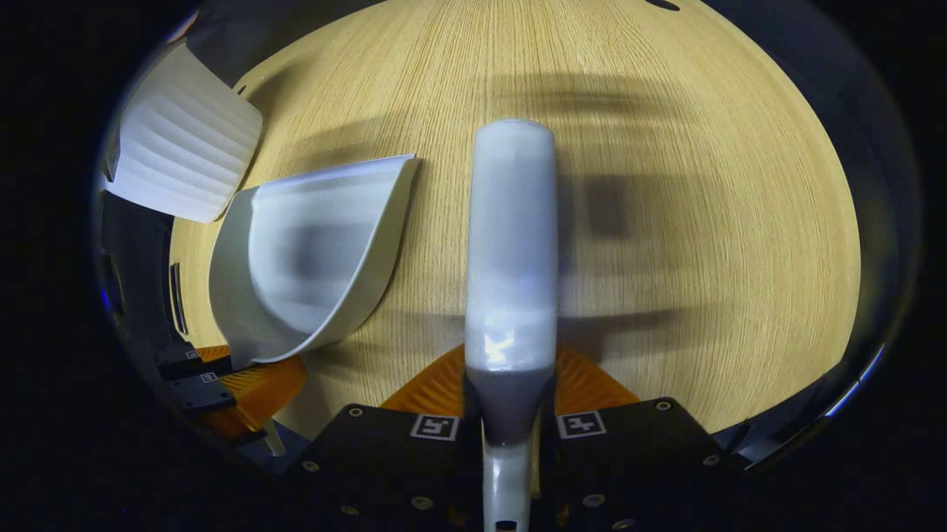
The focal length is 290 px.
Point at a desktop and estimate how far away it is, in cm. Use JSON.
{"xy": [707, 212], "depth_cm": 13.7}
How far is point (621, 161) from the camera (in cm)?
15.3
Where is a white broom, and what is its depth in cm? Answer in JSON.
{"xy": [512, 247], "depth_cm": 10.6}
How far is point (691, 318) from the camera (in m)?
0.130
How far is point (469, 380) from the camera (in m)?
0.106
